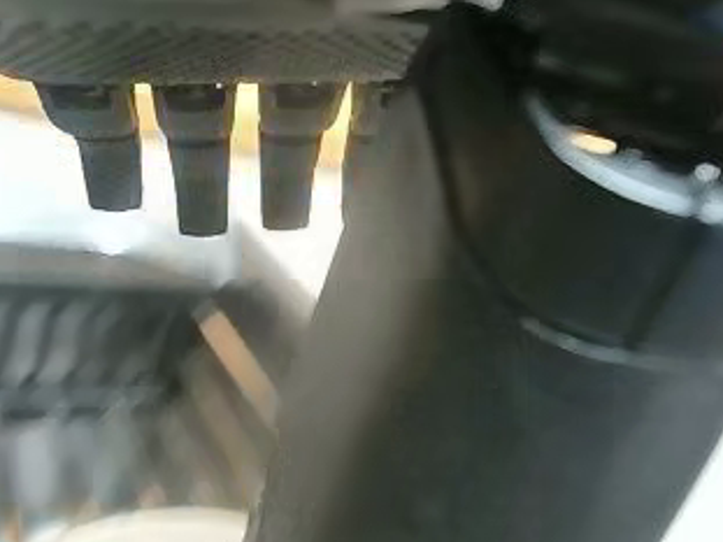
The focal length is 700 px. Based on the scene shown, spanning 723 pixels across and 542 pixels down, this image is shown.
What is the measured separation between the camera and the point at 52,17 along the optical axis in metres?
0.060

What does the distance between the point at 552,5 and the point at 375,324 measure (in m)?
0.027

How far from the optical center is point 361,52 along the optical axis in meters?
0.071

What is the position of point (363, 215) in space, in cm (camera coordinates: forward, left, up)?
(6.1, 0.0, 0.5)

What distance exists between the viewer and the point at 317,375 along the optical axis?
2.68 inches

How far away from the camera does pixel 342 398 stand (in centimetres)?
6.4

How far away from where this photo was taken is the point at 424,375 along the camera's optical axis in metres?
0.057

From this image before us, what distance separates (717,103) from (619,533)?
3.4 cm

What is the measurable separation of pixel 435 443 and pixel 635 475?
1.5cm

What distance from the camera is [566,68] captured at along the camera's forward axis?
0.051 metres

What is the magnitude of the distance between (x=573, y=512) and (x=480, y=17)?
39 mm

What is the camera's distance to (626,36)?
0.050 m

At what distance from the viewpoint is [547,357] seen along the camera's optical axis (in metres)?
0.053

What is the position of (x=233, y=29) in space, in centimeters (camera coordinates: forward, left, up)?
(6.4, 1.2, 2.2)

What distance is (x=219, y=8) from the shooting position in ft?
0.194

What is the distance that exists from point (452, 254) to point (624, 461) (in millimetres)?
20

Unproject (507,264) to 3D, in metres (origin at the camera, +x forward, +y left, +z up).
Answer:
(0.051, -0.010, 0.000)
